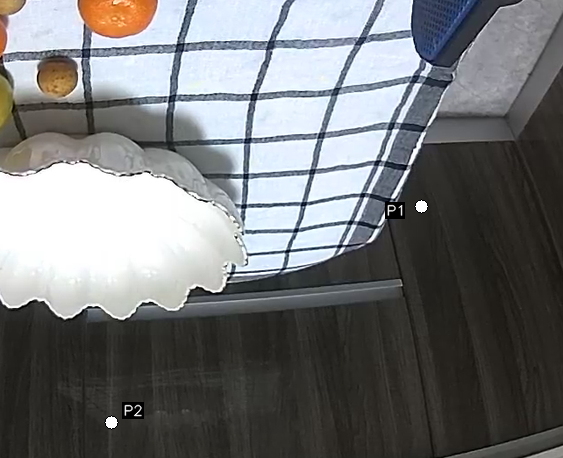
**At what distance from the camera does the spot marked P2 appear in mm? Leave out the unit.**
831

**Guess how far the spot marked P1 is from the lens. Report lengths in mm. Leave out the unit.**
1092

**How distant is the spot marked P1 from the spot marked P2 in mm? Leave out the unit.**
726

